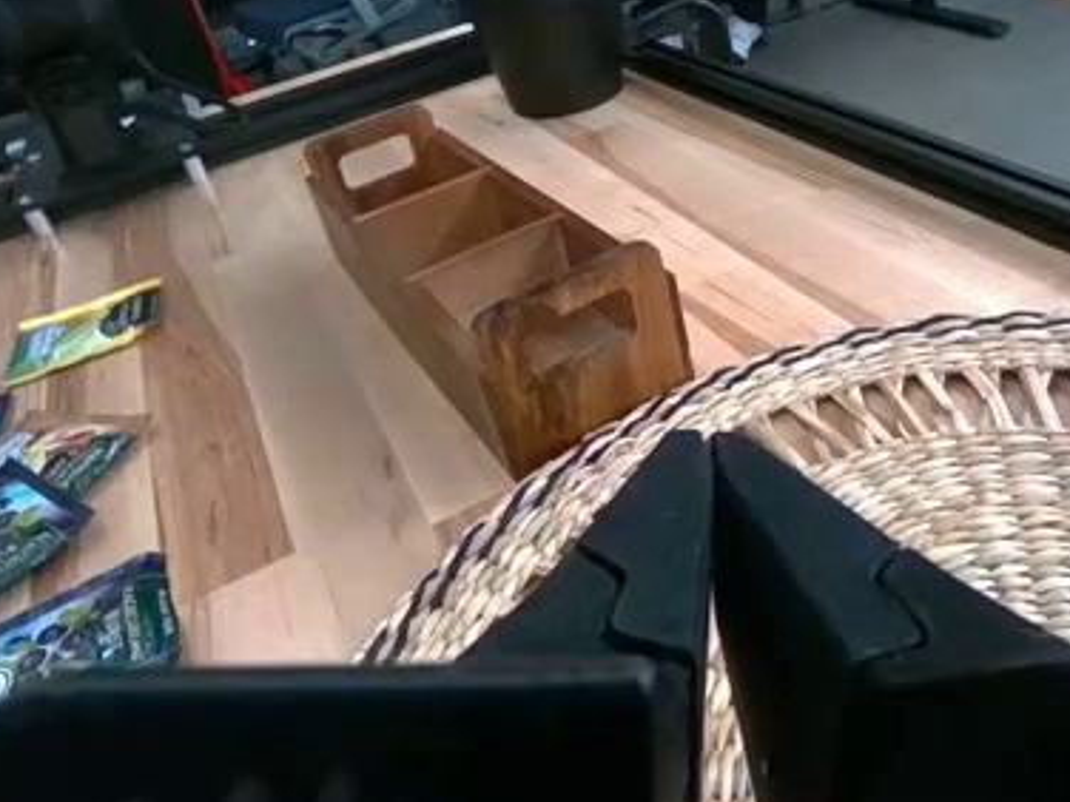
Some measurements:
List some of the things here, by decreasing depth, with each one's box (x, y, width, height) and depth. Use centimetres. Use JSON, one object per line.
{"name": "tea packet", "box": [6, 279, 156, 108], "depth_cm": 48.0}
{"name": "wooden caddy", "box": [304, 108, 388, 367], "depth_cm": 32.2}

